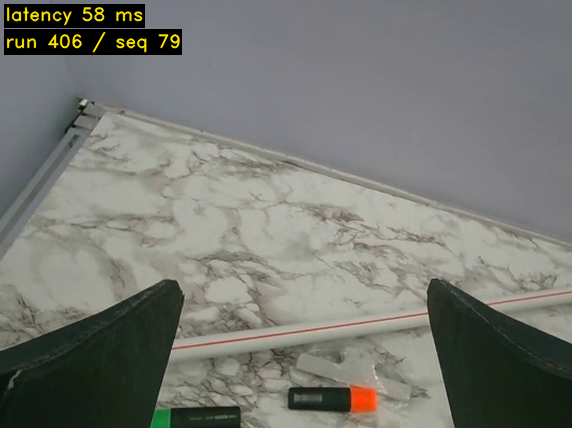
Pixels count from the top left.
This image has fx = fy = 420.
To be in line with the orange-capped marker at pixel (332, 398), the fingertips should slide 0.7 in right.
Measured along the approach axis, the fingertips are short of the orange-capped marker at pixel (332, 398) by 3.3 in.
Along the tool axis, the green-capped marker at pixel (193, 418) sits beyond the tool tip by 2.0 in.
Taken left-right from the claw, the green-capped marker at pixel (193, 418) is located 5.1 in left.
